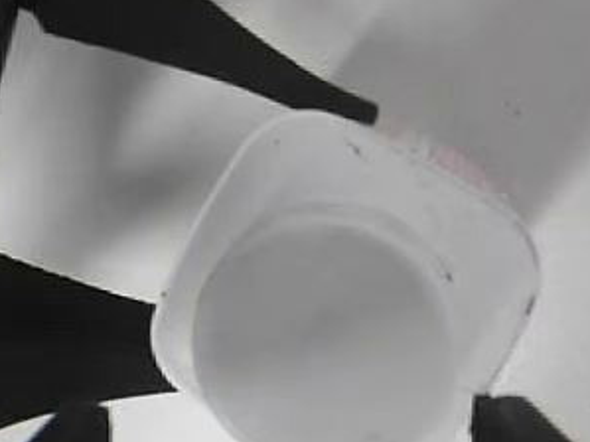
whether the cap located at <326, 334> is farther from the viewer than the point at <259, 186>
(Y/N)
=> N
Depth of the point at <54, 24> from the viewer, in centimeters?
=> 16.7 centimeters
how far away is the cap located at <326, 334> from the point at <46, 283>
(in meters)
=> 0.086 meters
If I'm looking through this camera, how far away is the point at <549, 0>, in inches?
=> 9.8 inches
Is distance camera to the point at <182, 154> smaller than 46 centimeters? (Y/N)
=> Y
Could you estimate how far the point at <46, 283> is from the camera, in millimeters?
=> 202 millimeters
